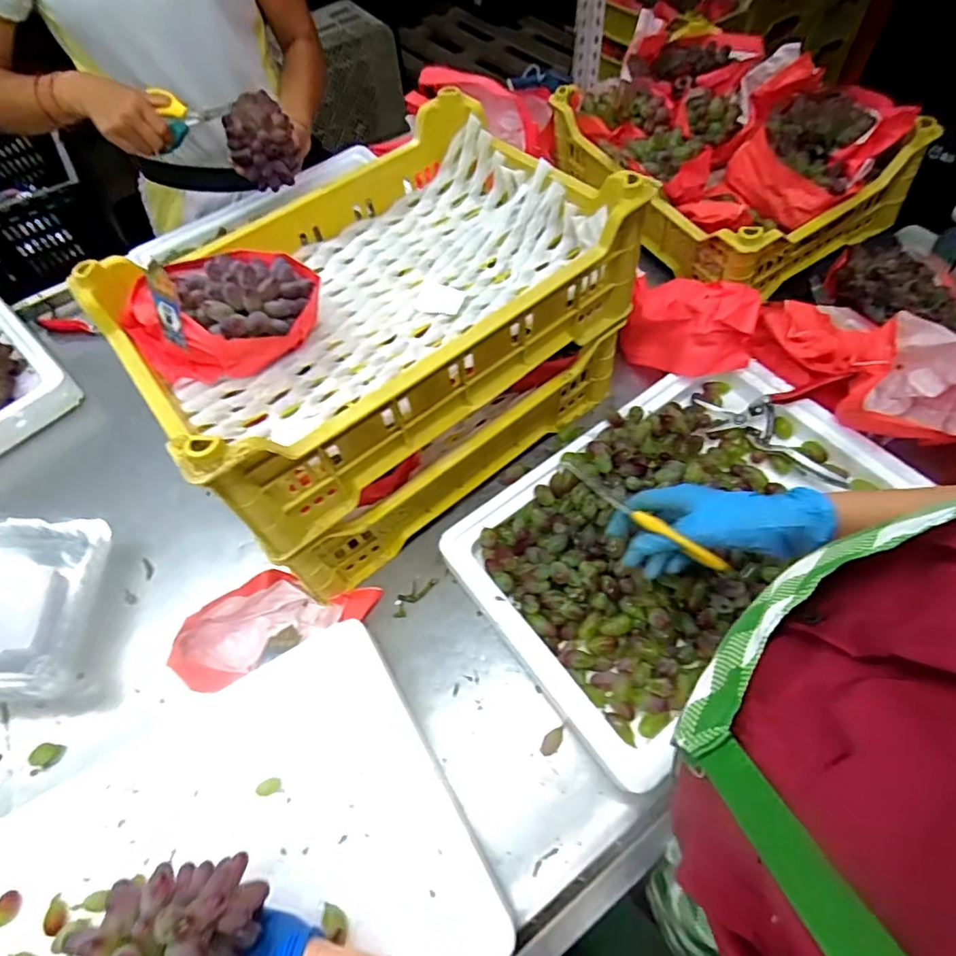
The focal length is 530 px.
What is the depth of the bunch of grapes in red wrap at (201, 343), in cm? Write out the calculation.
Opposite edges: (121, 326), (319, 281)
Actual span parallel to the image plane ≈ 19.5 cm
Span in pixels = √((319 - 121)² + (326 - 281)²) = 203 px
Distance = focal length × actual span / span in pixels = 530 × 19.5 / 203 = 50.9 cm
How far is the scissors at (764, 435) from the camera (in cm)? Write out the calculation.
Opposite edges: (706, 431), (850, 487)
Actual span parallel to the image plane ≈ 18.1 cm
Span in pixels = √((850 - 706)² + (487 - 431)²) = 155 px
Distance = focal length × actual span / span in pixels = 530 × 18.1 / 155 = 61.9 cm
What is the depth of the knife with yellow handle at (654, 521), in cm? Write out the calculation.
Opposite edges: (562, 466), (728, 571)
Actual span parallel to the image plane ≈ 16.8 cm
Span in pixels = √((728 - 562)² + (571 - 466)²) = 196 px
Distance = focal length × actual span / span in pixels = 530 × 16.8 / 196 = 45.4 cm
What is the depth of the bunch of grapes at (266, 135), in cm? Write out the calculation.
Opposite edges: (249, 92), (273, 191)
Actual span parallel to the image plane ≈ 14.1 cm
Span in pixels = √((273 - 249)² + (191 - 92)²) = 102 px
Distance = focal length × actual span / span in pixels = 530 × 14.1 / 102 = 73.3 cm
